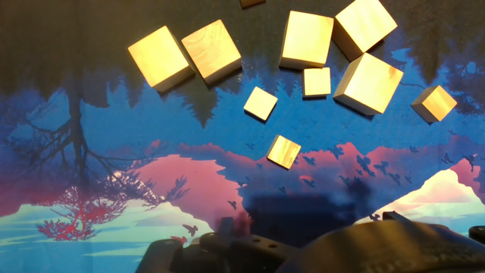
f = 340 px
how wide the small block seen at (283, 151) is?
[A] 6 cm [B] 3 cm
B
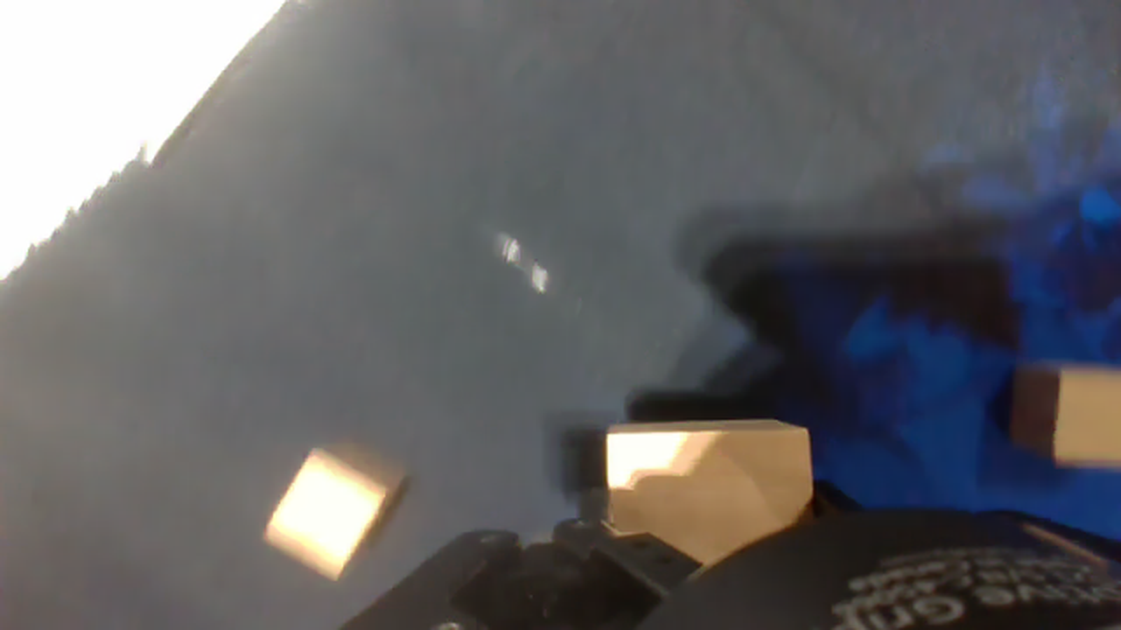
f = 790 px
how wide the block seen at (344, 489) is?
[A] 9 cm [B] 19 cm [C] 2 cm [D] 4 cm
D
